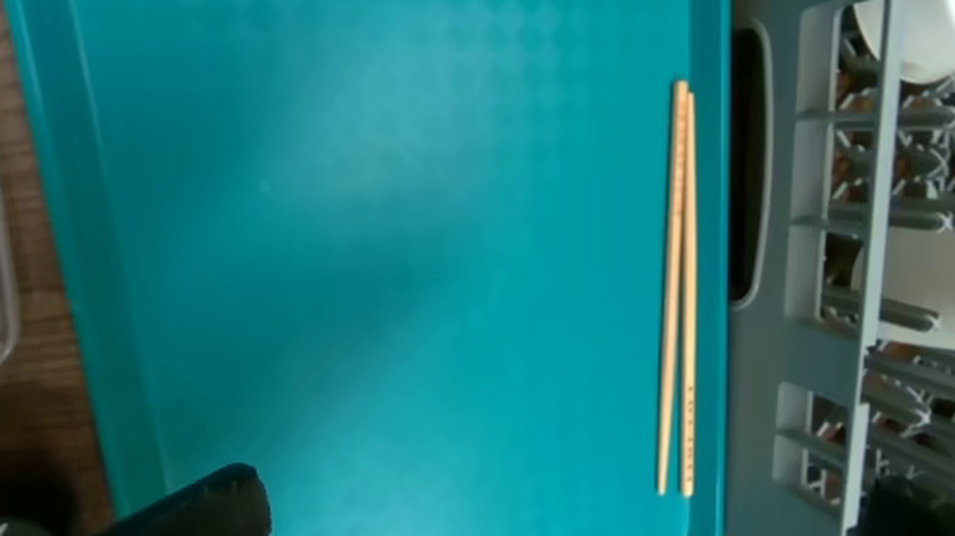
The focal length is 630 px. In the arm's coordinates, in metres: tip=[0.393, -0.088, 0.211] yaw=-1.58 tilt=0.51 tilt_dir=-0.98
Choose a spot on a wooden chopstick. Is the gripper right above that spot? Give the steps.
Wooden chopstick: at (683, 85)
Where the gripper would land: (370, 274)
Offset right in the image ≈ 0.166 m
Offset up in the image ≈ 0.093 m
Image right, in the arm's axes = (cos(yaw), sin(yaw)) = (cos(-1.58), sin(-1.58)) = (-0.009, -1.000)
Image up, in the arm's axes = (-sin(yaw), cos(yaw)) = (1.000, -0.009)
Move = offset right × image right + offset up × image up = 0.166 × (-0.009, -1.000) + 0.093 × (1.000, -0.009) = (0.092, -0.167) m
Target = tip + move = (0.393, -0.088) + (0.092, -0.167) = (0.485, -0.255) m
Length of the move = √(0.092² + (-0.167)²) = 0.191 m
Lined up (within 0.02 m)? 0.191 ≥ 0.02, so no
